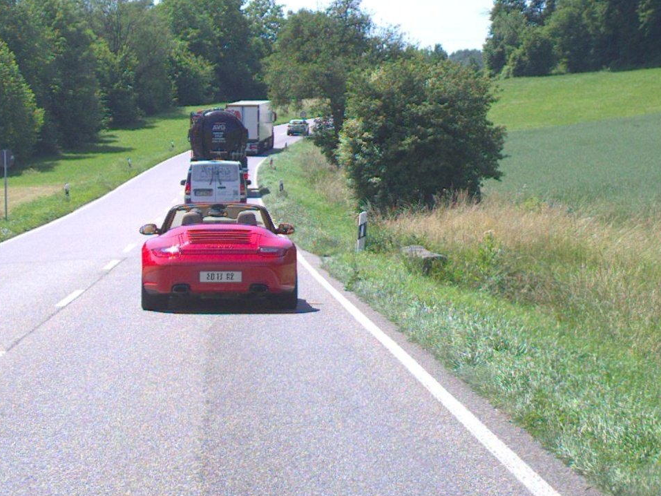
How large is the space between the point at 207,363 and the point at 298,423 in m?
4.95

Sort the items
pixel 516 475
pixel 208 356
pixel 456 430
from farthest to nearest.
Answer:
pixel 208 356 → pixel 456 430 → pixel 516 475

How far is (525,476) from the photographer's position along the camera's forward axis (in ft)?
42.0

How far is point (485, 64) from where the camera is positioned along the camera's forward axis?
77.6 metres

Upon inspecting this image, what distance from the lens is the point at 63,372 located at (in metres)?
19.4

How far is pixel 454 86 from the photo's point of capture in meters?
75.4

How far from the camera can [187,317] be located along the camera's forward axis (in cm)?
2705

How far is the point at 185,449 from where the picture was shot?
1390cm

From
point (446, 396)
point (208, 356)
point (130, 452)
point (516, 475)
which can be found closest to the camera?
point (516, 475)

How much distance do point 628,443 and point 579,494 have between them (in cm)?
100

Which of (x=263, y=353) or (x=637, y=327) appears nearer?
(x=263, y=353)

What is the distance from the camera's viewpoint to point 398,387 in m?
18.3

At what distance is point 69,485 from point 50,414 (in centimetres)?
375

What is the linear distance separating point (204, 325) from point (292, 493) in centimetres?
1380

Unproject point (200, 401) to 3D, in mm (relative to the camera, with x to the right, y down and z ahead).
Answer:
(-930, 1092, 16952)

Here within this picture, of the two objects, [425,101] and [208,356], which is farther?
[425,101]

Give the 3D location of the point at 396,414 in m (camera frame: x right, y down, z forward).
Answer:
(0.44, 1.12, 16.08)

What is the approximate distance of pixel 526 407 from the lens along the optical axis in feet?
52.9

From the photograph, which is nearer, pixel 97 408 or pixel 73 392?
pixel 97 408

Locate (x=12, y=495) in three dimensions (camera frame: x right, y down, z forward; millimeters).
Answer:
(-1587, 1228, 11789)

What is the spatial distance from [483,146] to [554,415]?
6194 centimetres

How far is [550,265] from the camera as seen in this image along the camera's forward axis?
135 feet

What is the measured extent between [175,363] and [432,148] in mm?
54785
